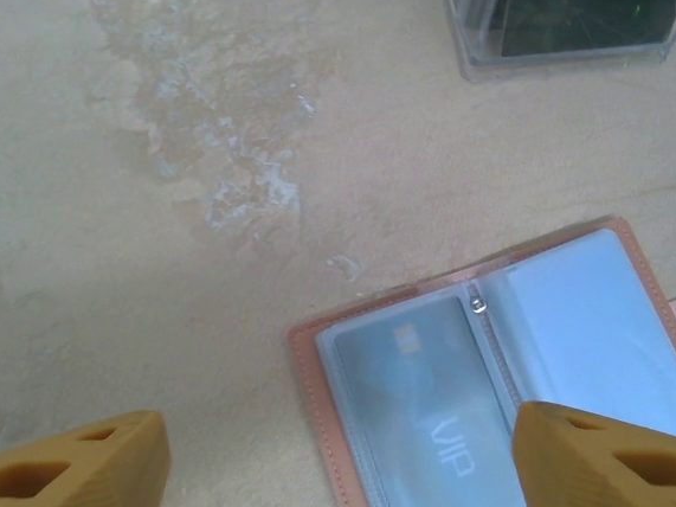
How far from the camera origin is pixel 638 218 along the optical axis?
21.3cm

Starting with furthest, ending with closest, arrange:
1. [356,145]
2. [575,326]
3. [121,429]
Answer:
[356,145] > [575,326] > [121,429]

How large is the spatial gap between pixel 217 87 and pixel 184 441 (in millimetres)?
154

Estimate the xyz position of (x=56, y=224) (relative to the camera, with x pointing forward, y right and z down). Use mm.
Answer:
(193, -120, -12)

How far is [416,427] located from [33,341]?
0.155m

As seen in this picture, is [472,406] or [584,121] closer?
[472,406]

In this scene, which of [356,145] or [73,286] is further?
[356,145]

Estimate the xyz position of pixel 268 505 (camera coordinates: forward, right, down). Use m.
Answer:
(0.174, -0.027, 0.096)

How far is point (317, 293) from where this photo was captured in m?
0.195

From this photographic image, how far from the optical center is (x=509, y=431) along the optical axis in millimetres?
176

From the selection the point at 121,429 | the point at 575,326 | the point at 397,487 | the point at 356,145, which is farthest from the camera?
the point at 356,145

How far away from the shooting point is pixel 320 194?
205mm

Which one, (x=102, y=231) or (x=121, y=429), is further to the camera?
(x=102, y=231)

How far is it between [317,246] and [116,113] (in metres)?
0.110

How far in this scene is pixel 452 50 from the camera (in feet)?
0.745

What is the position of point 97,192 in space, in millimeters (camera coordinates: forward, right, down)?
(198, -104, -26)

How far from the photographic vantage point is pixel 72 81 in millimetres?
209

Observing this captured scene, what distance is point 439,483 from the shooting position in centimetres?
16.9

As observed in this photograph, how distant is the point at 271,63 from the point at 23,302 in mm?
150

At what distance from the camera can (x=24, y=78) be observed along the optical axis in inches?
8.17

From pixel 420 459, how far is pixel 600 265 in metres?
0.110

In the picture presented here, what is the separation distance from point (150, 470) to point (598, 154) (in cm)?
22.6

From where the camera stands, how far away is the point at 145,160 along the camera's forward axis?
0.665ft
